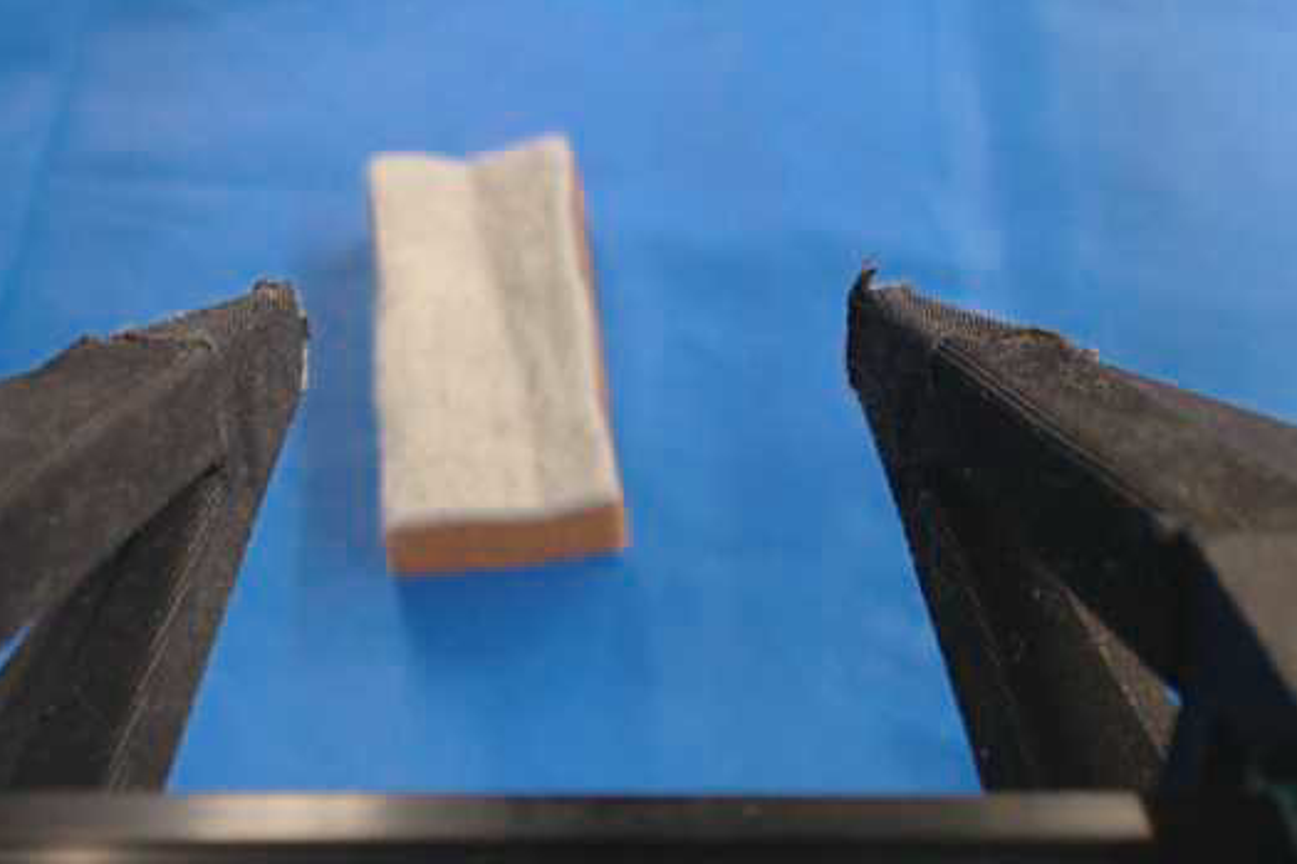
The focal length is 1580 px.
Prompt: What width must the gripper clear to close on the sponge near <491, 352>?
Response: 5.2 cm

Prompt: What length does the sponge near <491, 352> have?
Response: 10.3 cm

